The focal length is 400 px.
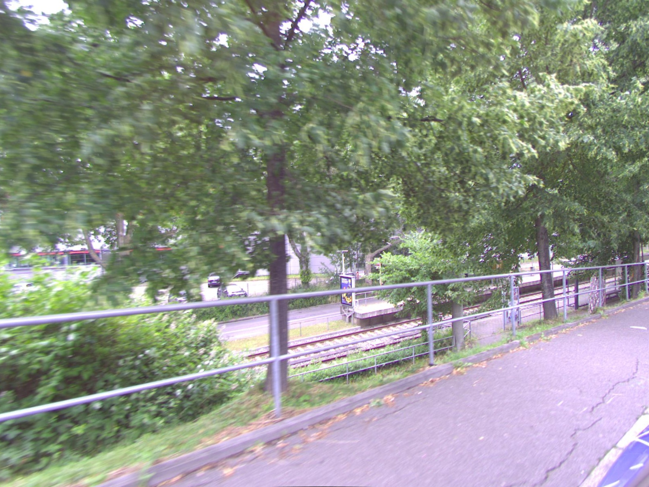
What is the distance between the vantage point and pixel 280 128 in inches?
104

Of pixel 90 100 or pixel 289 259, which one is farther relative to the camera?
pixel 289 259

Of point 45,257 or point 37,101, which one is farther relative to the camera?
point 45,257

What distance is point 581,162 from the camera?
30.2 feet

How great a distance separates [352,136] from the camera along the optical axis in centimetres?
254

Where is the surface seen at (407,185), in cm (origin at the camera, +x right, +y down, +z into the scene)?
(117, -79, 565)

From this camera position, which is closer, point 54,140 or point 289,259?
point 54,140

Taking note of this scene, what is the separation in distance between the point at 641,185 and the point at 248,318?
2582 cm

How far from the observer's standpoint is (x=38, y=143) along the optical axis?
2.58m

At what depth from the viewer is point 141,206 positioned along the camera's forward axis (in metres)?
3.09

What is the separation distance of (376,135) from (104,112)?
5.98 feet

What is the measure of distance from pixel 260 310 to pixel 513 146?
99.8ft

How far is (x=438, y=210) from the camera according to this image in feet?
14.9

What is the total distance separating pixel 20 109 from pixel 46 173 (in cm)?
63

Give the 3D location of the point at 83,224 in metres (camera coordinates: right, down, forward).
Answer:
(-1.54, -0.12, 2.57)

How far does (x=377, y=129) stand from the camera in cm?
245

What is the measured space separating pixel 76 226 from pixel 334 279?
1533 inches

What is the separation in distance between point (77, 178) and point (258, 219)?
1.37m

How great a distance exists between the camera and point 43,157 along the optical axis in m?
2.63

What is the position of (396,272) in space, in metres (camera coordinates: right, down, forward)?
(3.11, 1.20, 17.28)

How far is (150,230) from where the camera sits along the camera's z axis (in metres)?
3.37

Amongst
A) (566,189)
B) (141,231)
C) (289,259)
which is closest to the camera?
(141,231)

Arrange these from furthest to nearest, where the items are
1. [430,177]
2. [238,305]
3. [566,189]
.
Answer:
[238,305], [566,189], [430,177]
